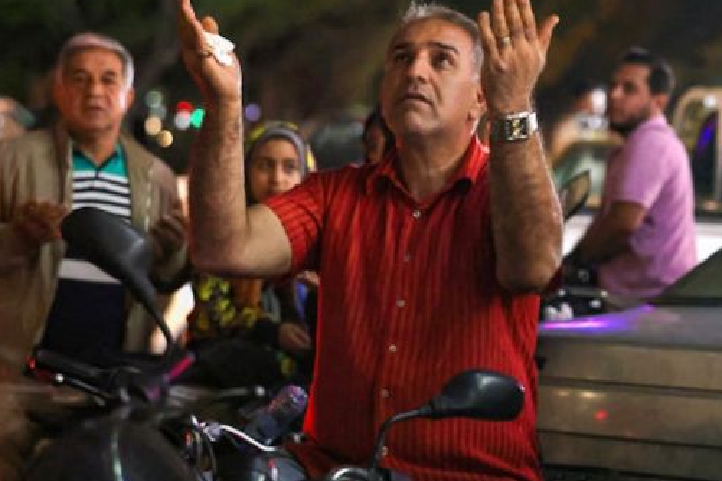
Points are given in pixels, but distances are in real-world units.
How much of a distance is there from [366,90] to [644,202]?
53.3 metres

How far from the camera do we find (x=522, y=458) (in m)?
4.45

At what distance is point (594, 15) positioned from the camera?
70670 millimetres

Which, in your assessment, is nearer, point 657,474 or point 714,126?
point 657,474

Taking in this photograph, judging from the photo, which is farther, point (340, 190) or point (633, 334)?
point (633, 334)

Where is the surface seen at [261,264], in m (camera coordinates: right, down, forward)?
(-0.19, 0.05, 4.68)

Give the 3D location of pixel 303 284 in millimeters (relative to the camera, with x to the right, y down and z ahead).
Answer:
(-184, 141, 7750)

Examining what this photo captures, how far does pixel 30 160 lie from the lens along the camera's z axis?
714 centimetres

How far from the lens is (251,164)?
806 cm

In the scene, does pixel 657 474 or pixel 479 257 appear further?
pixel 657 474

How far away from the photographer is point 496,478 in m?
4.42

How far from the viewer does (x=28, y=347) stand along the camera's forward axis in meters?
7.06

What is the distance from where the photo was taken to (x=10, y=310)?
7.05 metres

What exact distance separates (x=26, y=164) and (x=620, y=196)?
2.85 m

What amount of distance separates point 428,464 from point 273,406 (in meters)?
0.35

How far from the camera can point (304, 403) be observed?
4.72 m

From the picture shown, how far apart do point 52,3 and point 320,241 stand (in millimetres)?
43267

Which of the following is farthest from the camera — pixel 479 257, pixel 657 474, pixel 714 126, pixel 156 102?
pixel 156 102

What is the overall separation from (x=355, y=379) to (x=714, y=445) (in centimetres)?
217

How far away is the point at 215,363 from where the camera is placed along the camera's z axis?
289 inches

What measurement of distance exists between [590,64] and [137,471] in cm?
7354

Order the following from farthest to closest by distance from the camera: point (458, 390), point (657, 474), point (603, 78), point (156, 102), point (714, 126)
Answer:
point (603, 78)
point (156, 102)
point (714, 126)
point (657, 474)
point (458, 390)

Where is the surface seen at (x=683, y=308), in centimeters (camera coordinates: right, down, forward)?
(99, 21, 740)
